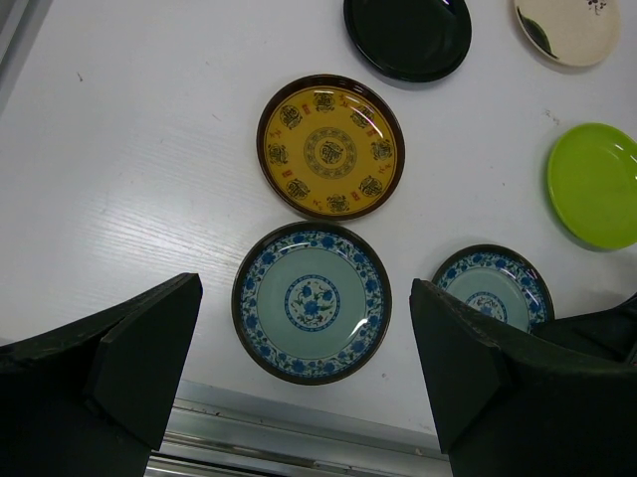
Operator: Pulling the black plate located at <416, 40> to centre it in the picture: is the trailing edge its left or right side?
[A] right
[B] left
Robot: [A] right
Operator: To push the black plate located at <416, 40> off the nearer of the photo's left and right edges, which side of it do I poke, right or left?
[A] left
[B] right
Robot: [A] left
